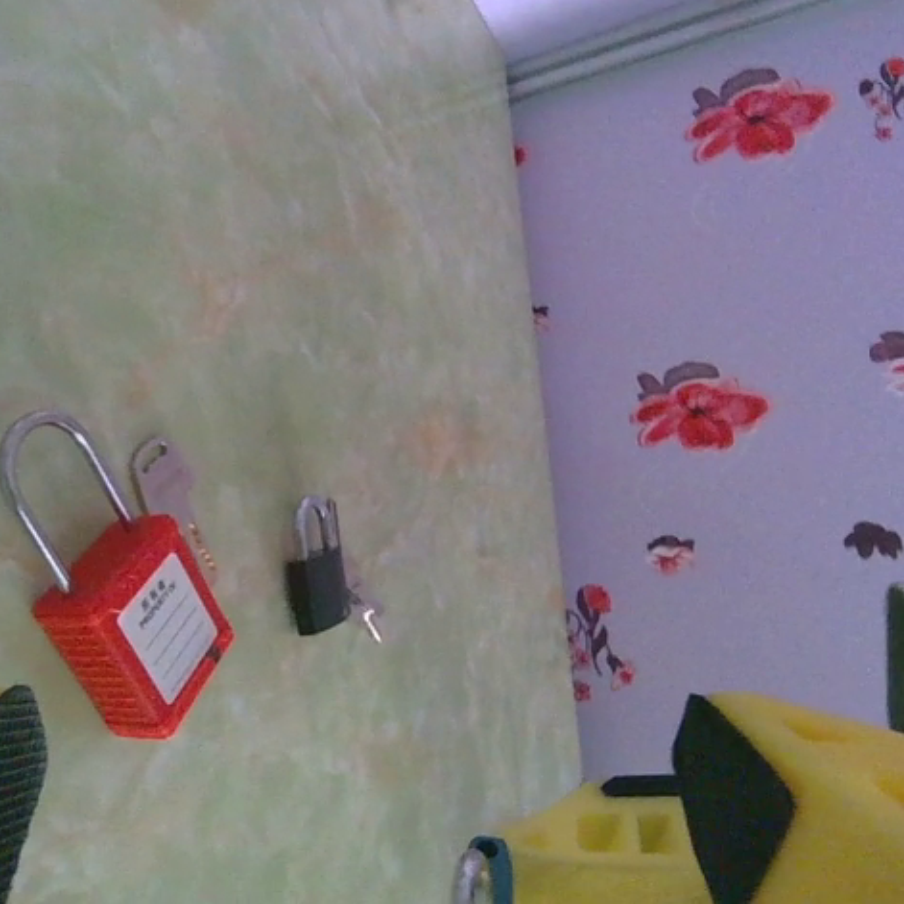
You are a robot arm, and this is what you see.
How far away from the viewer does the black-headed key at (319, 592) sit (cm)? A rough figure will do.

~28 cm

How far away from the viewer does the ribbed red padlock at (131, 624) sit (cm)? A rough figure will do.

~18 cm

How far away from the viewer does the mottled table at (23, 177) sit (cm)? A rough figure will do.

~20 cm

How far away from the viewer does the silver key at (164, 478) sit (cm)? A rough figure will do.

~23 cm

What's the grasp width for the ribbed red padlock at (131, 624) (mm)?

~41 mm

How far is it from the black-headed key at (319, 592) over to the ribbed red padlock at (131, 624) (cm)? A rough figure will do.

~11 cm

